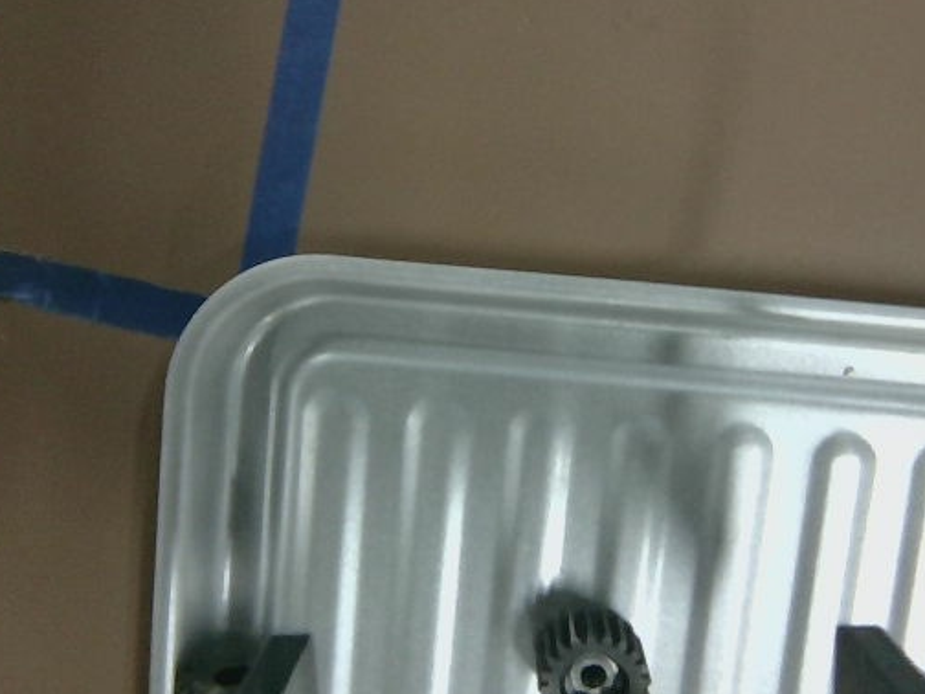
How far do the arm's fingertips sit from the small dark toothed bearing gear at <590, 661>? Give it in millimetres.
8 millimetres

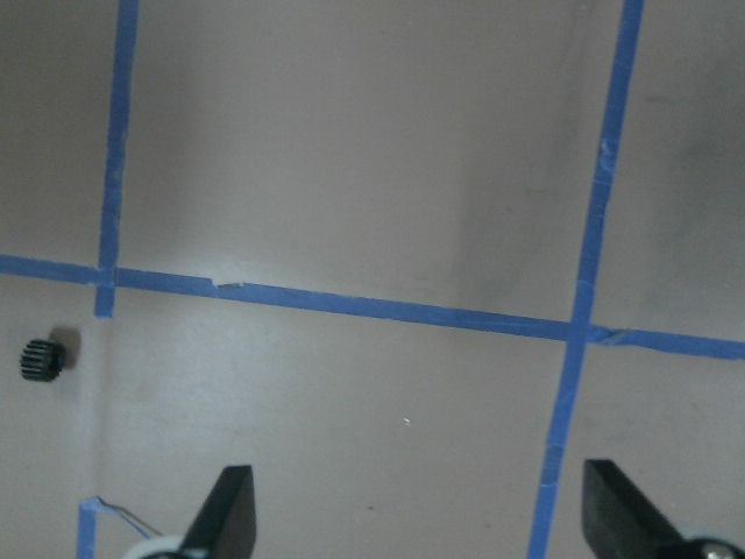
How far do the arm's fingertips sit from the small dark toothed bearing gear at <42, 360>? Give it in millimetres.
215 millimetres

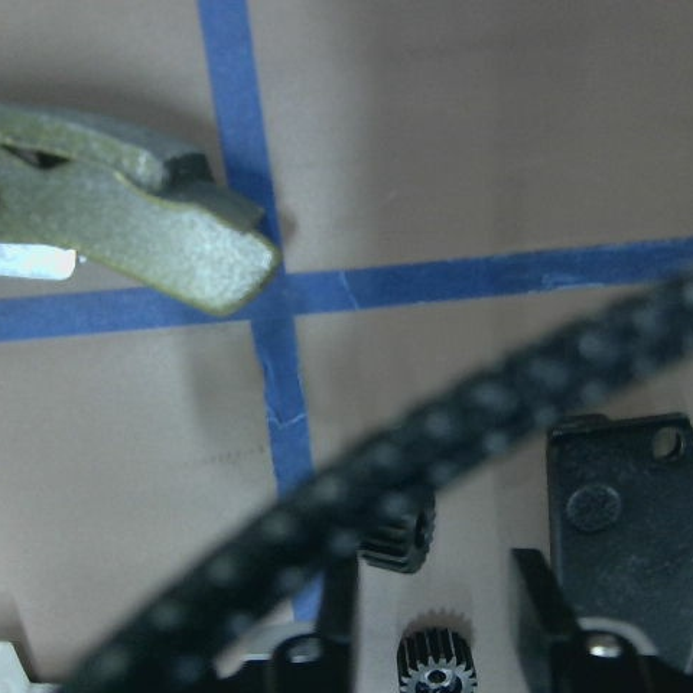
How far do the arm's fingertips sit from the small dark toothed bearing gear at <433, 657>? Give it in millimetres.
36 millimetres

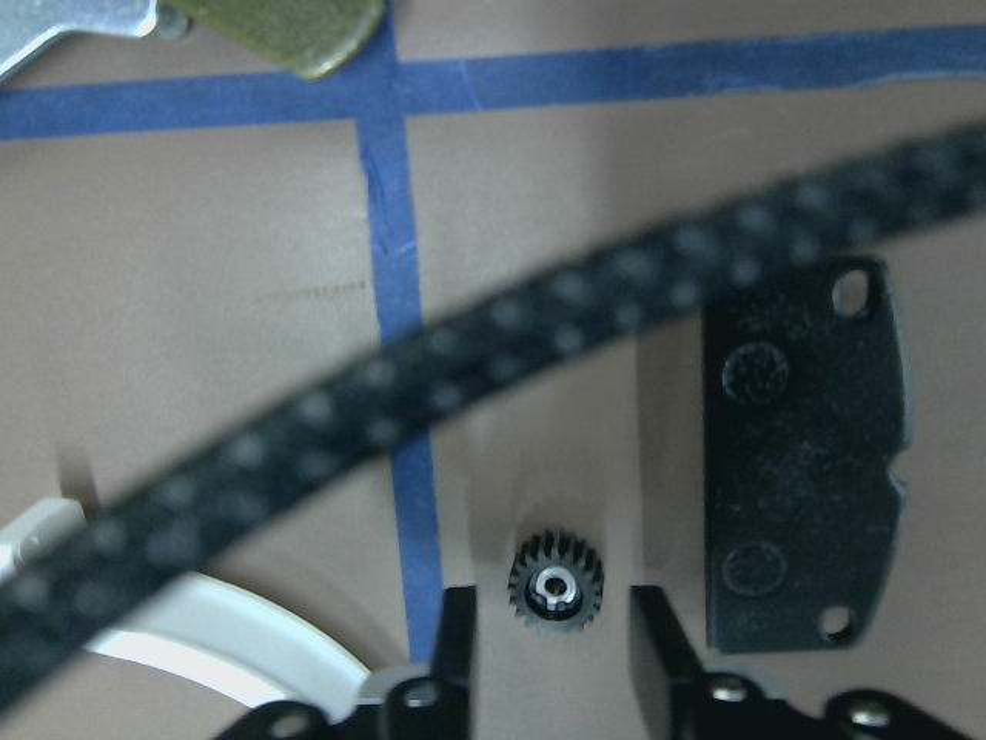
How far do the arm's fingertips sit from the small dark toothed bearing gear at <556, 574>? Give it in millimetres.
12 millimetres

